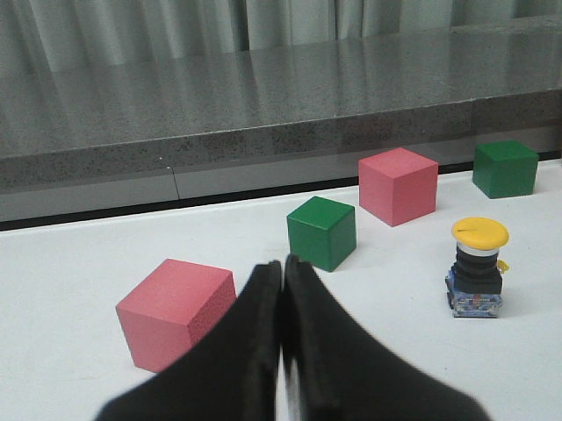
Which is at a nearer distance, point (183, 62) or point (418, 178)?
point (418, 178)

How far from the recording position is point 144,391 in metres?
0.06

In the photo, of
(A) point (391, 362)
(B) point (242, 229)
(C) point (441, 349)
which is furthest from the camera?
(B) point (242, 229)

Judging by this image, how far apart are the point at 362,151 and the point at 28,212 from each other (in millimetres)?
423

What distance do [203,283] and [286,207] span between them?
0.732 feet

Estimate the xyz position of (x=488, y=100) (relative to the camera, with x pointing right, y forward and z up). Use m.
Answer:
(0.246, 0.516, 0.108)

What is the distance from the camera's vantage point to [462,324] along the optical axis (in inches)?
13.17

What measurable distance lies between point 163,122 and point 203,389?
533 millimetres

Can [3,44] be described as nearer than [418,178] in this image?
No

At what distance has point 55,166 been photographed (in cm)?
50.9

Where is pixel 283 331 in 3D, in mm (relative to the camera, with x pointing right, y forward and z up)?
(0, 107, -35)

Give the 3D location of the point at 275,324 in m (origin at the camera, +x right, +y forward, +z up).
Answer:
(-0.001, 0.093, -0.029)

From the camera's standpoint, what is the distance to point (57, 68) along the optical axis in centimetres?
107.7

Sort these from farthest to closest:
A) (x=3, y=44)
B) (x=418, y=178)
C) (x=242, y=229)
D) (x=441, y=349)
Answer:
(x=3, y=44) → (x=242, y=229) → (x=418, y=178) → (x=441, y=349)

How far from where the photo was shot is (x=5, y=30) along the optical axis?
104.8 centimetres

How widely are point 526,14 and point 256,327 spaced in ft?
4.31

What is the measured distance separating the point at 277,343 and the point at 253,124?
43.7 centimetres

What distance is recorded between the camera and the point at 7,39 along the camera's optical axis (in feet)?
3.47

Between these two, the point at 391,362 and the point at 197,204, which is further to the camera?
the point at 197,204

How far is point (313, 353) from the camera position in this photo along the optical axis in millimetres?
73

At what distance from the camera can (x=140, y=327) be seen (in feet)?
1.00

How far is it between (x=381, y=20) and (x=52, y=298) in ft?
3.24

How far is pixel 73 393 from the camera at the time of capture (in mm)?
315
